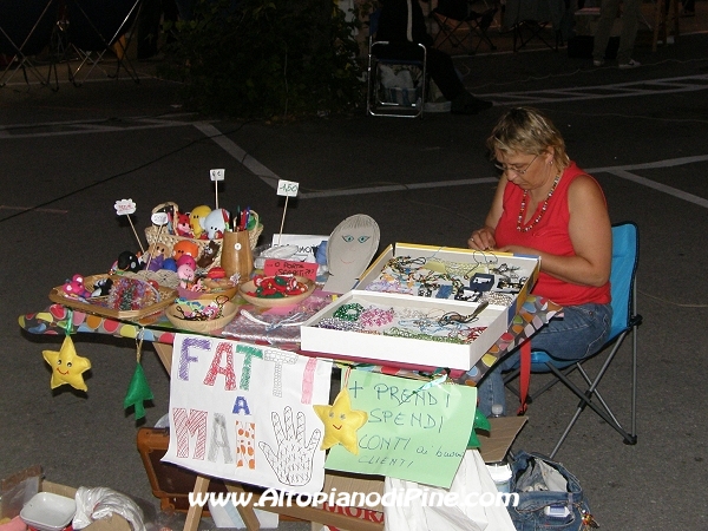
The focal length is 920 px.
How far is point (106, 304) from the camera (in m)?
2.688
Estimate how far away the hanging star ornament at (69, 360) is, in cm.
265.6
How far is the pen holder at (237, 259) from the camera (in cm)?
295.7
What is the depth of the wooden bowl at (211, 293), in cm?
277.0
